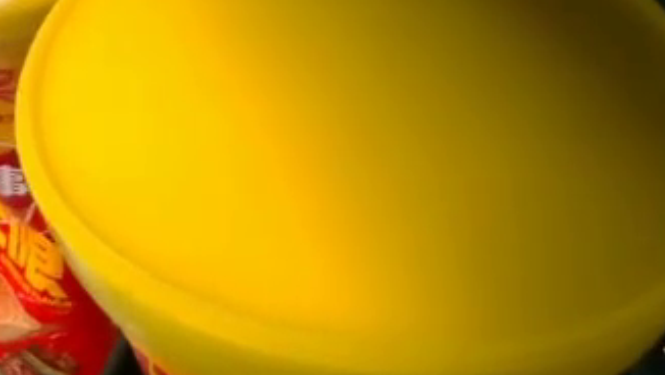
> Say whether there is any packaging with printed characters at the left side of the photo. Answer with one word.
Yes
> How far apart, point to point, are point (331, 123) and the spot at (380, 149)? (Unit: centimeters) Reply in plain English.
Approximately 0.5 cm.
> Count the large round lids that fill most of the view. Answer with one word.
One
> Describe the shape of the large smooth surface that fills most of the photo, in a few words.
Round, like a disc
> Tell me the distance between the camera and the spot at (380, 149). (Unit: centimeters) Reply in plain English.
The spot at (380, 149) sits about 5.8 cm away.
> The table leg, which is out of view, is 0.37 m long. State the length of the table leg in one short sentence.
The table leg is 0.37 m long.
